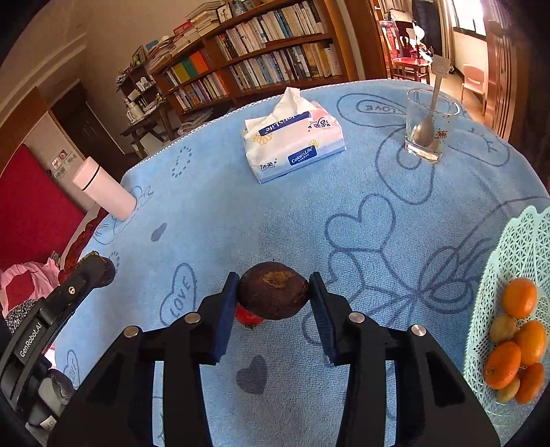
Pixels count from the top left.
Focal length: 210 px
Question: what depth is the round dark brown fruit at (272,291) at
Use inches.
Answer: 4.1 inches

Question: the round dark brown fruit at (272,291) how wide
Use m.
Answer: 0.037 meters

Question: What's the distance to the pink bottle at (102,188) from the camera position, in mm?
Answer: 316 millimeters

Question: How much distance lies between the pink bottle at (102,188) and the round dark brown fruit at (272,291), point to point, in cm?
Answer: 41.3 centimeters

